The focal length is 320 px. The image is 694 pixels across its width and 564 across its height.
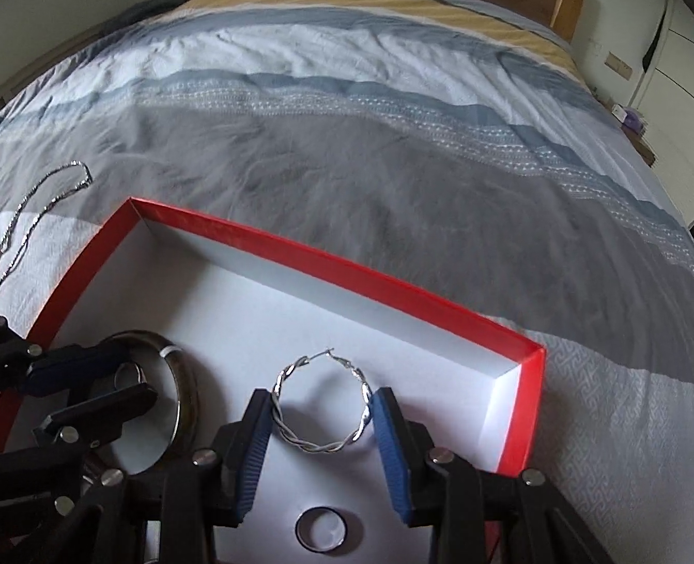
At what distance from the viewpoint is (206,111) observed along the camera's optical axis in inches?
9.48

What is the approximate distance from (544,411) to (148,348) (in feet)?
0.612

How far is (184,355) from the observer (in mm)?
122

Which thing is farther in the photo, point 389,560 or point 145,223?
point 145,223

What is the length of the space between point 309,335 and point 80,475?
0.107 m

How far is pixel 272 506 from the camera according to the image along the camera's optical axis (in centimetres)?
9.5

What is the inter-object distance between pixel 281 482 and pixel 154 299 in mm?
104

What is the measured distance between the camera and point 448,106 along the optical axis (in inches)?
11.10

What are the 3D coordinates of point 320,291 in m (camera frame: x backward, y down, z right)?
(-0.128, 0.004, -0.011)

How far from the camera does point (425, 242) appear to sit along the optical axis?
0.546ft

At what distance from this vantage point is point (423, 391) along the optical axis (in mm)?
120

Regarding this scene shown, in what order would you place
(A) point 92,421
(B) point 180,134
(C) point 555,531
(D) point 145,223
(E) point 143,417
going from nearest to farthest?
(C) point 555,531, (A) point 92,421, (E) point 143,417, (D) point 145,223, (B) point 180,134

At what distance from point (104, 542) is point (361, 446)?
0.096 metres

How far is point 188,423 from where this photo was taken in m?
0.107

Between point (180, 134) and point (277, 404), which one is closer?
point (277, 404)

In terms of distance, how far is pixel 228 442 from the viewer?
79mm

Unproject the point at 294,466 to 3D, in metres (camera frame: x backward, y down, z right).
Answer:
(-0.104, 0.069, -0.019)

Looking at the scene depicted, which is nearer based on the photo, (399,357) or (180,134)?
(399,357)

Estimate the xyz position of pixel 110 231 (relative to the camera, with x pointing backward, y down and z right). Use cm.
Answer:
(-12.7, -2.9, -11.8)

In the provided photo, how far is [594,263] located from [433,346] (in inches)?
6.19

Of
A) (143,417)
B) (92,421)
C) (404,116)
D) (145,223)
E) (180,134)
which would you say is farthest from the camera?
(404,116)

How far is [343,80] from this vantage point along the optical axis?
296mm

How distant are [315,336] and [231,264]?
0.051 m
